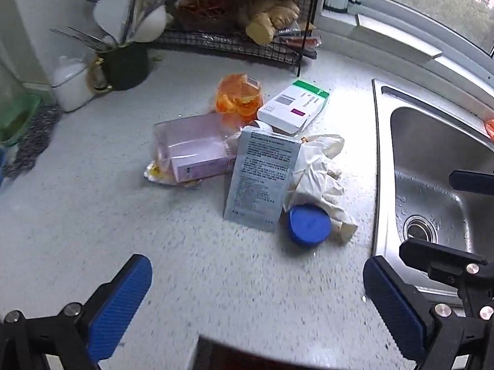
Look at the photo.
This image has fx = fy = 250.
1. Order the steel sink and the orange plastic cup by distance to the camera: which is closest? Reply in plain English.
The orange plastic cup is nearer the lens.
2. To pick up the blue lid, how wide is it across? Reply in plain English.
Roughly 48 mm.
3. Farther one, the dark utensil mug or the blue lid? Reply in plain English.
Probably the dark utensil mug.
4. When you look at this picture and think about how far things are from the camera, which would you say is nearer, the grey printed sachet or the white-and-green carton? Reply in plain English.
the grey printed sachet
